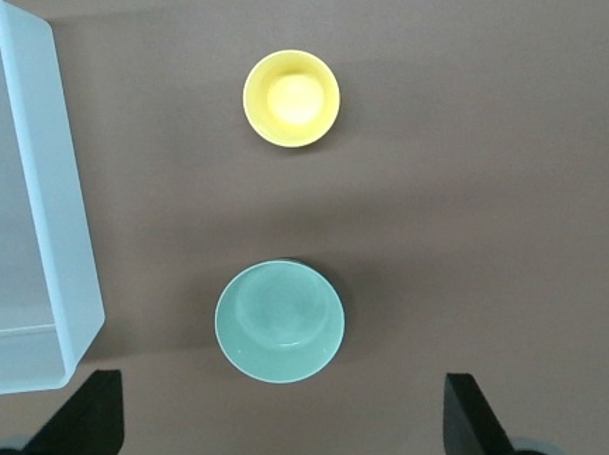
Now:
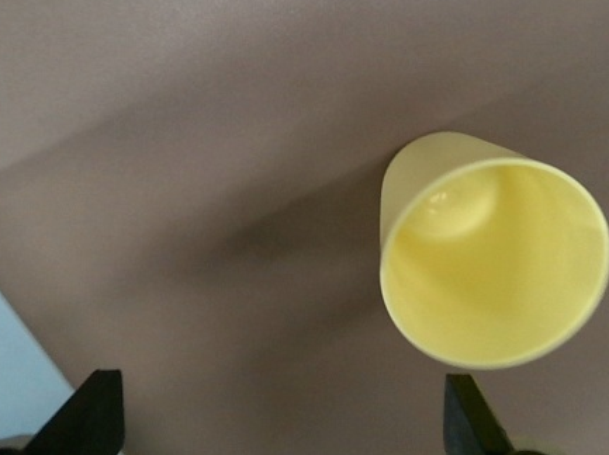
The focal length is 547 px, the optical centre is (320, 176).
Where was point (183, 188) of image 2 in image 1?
[173, 54]
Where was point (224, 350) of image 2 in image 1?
[160, 149]
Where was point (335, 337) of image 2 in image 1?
[220, 161]
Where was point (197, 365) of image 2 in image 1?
[142, 153]
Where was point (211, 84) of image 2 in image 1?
[205, 9]
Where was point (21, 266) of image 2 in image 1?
[76, 65]
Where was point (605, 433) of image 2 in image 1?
[348, 274]
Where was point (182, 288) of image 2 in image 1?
[152, 106]
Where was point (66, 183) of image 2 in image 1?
[118, 31]
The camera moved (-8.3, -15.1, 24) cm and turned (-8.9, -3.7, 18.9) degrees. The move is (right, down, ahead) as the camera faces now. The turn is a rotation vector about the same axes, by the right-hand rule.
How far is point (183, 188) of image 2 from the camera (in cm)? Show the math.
In image 1: (173, 54)
Lens distortion: small
With the camera's turn undone = (173, 54) rotated by (8.9, 3.7, -18.9) degrees = (158, 16)
Disparity in y = 16 - 188 = -172 px
Pixels from centre = 16 - 176 = -160 px
Depth = (focal length * move down - pixels from centre * move ahead) / disparity = (547 * (-15.1) - (-160) * 24) / (-172) = (-8259.7 - (-3840)) / (-172) = -4419.7 / (-172) = 25.7 cm
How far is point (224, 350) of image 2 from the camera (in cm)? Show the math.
In image 1: (160, 149)
Lens distortion: small
With the camera's turn undone = (160, 149) rotated by (8.9, 3.7, -18.9) degrees = (181, 113)
Disparity in y = 113 - 350 = -237 px
Pixels from centre = 113 - 176 = -63 px
Depth = (focal length * move down - pixels from centre * move ahead) / disparity = (547 * (-15.1) - (-63) * 24) / (-237) = (-8259.7 - (-1512)) / (-237) = -6747.7 / (-237) = 28.5 cm
